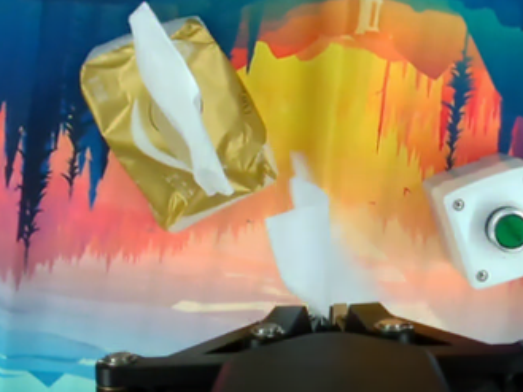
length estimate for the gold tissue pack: 13.9 cm
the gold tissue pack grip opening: 9.9 cm
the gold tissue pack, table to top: 8.8 cm
